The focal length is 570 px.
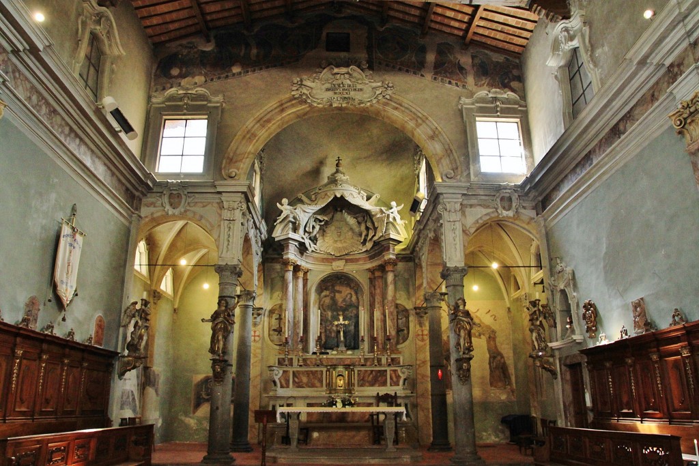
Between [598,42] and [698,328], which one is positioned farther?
[598,42]

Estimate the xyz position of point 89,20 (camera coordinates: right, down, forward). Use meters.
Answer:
(-5.50, -4.50, 12.13)

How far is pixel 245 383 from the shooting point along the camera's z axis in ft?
55.8

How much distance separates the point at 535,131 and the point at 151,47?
10873mm

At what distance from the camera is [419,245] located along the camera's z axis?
19766 millimetres

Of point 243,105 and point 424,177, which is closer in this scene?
point 243,105

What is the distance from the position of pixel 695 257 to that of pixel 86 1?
12.4 meters

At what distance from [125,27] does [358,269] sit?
11402 mm

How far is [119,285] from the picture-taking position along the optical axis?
14.0 m

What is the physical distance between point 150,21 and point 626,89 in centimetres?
1181

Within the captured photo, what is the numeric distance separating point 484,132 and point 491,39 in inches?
104

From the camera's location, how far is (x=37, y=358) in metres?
9.82

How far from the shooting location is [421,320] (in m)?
20.2

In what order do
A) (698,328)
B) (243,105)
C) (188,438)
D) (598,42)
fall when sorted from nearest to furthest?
1. (698,328)
2. (598,42)
3. (243,105)
4. (188,438)

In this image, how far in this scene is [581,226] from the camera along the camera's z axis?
1255 cm

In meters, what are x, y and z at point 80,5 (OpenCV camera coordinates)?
(-5.59, -4.73, 11.95)

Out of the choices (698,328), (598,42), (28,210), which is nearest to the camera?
(698,328)

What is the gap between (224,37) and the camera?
1656cm

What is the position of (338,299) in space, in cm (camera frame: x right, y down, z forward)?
(-42, 248, 2156)

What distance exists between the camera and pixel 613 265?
1109 cm

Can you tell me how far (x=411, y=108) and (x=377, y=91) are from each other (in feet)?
3.60

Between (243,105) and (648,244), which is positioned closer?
(648,244)

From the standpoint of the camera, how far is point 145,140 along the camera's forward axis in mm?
15609
